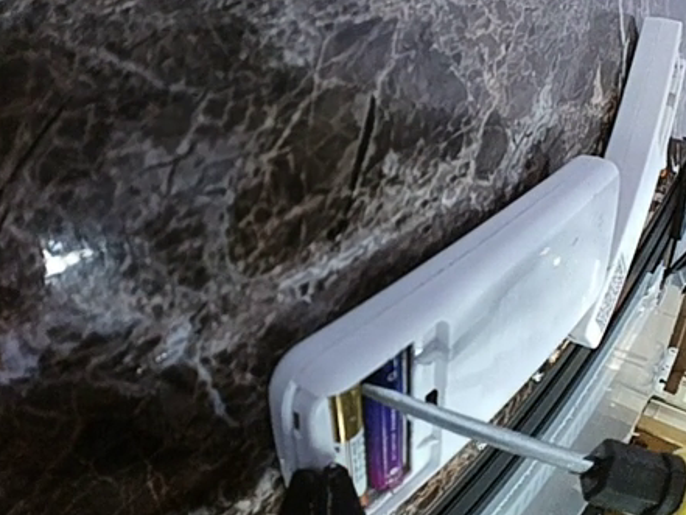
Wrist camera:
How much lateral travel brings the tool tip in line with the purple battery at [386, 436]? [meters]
With respect to the gripper tips, the lateral displacement of the purple battery at [386, 436] is 0.013 m to the right.

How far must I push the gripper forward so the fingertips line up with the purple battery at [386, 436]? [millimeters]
The axial distance from the jaws to the purple battery at [386, 436] is 10 mm.

